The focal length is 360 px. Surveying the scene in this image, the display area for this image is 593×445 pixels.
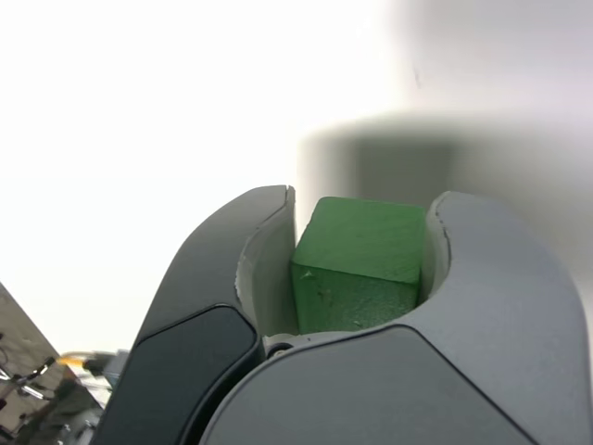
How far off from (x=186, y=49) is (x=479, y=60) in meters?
0.14

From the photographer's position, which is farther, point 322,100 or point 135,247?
point 135,247

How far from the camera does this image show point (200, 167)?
22.9 cm

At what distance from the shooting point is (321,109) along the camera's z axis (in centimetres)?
18.7

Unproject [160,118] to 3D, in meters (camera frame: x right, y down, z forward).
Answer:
(-0.079, -0.062, 0.215)

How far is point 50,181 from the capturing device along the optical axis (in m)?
0.27

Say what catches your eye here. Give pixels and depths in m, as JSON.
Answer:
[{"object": "green cube", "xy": [360, 264], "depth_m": 0.108}]

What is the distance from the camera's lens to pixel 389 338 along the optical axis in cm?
6.0

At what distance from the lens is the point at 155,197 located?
25.3cm

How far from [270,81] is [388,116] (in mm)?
63

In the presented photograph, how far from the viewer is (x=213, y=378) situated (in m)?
0.06

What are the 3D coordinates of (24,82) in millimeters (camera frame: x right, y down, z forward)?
(-169, -89, 225)

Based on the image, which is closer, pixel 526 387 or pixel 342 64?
pixel 526 387

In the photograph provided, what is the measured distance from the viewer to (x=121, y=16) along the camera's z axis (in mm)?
186

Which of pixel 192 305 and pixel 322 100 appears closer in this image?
pixel 192 305

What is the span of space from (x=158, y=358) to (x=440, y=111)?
163 mm

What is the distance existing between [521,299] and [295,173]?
161 mm

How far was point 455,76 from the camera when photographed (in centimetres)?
16.3
